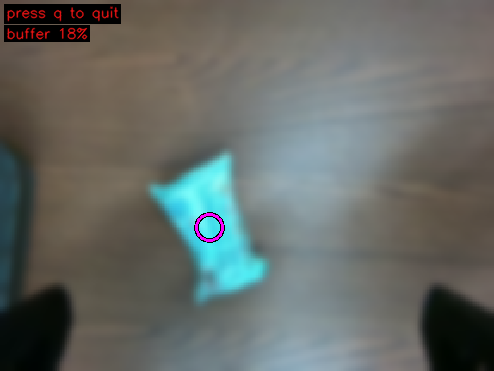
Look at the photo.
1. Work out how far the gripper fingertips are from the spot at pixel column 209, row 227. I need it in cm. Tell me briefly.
22 cm in a straight line.
